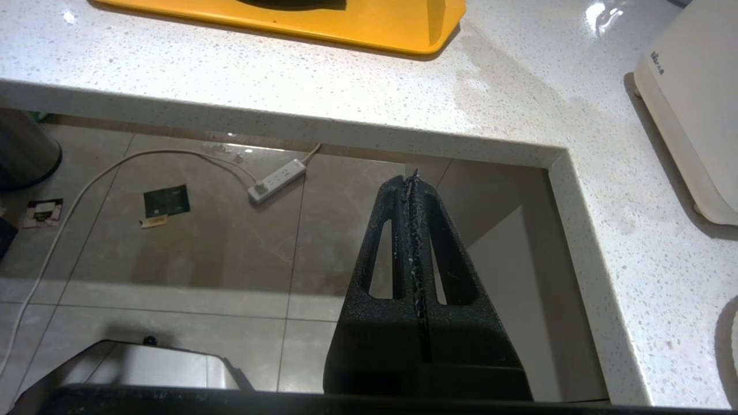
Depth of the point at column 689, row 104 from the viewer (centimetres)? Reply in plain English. I'd say 36.4 centimetres.
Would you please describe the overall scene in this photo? The view looks down past a black gripper at a speckled white countertop and the tiled floor below it. A yellow object sits on the counter at the top, and part of a rounded white appliance is at the right. On the floor there are a white cable and a few small flat items.
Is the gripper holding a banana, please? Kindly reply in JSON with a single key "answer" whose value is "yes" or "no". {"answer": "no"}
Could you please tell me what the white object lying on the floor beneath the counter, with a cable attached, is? A power strip
